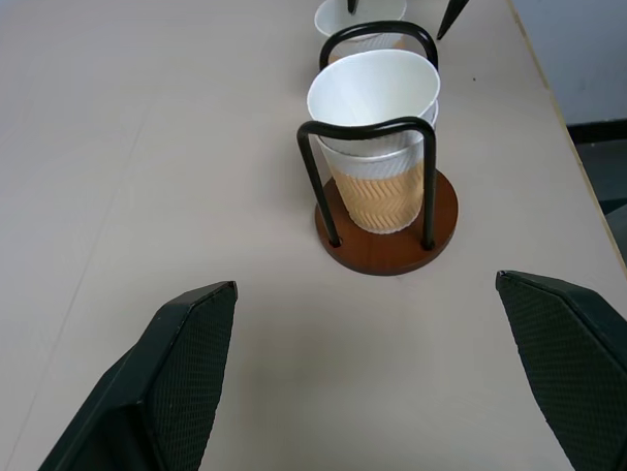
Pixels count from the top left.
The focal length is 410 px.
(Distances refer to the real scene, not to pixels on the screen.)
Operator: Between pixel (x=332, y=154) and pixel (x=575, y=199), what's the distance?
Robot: around 179 mm
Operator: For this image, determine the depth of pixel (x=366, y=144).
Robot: around 203 mm
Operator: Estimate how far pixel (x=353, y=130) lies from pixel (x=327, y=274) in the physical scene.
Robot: around 121 mm
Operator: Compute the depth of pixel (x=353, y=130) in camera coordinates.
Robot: around 190 mm
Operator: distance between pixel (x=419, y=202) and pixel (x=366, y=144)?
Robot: around 82 mm
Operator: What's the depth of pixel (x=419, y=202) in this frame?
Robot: around 267 mm
